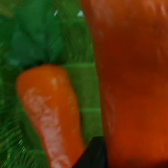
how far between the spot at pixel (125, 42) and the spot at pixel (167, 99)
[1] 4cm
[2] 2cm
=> 2
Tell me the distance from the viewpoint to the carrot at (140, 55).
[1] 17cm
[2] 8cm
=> 2
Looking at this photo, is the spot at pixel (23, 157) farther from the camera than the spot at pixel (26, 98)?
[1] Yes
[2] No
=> 1
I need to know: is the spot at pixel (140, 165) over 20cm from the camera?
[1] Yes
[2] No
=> 2
